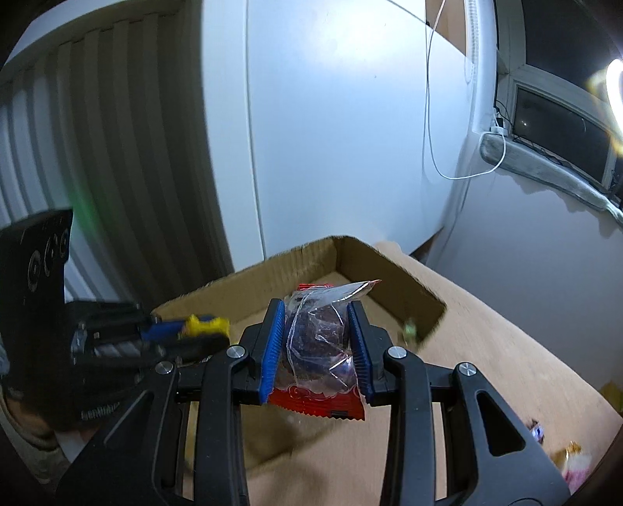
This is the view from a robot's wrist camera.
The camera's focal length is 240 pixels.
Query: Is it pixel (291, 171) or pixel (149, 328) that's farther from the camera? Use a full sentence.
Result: Of pixel (291, 171) and pixel (149, 328), the one sitting further away is pixel (291, 171).
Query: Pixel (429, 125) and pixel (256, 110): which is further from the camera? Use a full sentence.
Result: Between pixel (256, 110) and pixel (429, 125), the one that lies farther from the camera is pixel (429, 125).
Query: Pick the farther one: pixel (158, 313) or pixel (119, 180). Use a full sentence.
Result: Of pixel (158, 313) and pixel (119, 180), the one farther from the camera is pixel (119, 180).
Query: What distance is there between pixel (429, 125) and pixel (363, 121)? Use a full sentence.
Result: The Euclidean distance from pixel (429, 125) to pixel (363, 121) measures 19.6 centimeters.
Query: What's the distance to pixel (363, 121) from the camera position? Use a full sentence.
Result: The camera sees pixel (363, 121) at a depth of 26.5 centimeters.
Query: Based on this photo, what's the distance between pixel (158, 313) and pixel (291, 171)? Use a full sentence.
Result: A string stretched from pixel (158, 313) to pixel (291, 171) would measure 19.5 centimeters.
